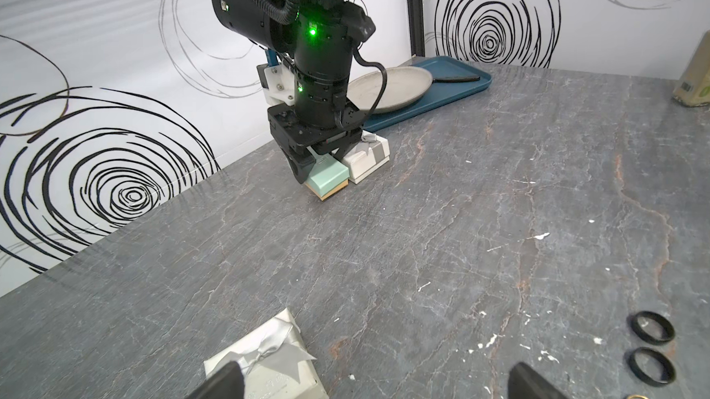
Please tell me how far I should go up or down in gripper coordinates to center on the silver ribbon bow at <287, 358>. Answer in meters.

0.099 metres down.

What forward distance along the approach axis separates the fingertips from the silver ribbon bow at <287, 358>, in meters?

Approximately 0.079 metres.

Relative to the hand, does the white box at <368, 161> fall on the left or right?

Left.

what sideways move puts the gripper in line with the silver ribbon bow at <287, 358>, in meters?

0.069 metres left.

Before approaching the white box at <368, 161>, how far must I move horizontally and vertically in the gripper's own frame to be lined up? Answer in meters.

0.013 metres left, 0.031 metres down.

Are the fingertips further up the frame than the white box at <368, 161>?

No.

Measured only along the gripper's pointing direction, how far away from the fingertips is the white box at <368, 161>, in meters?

Approximately 0.338 metres.

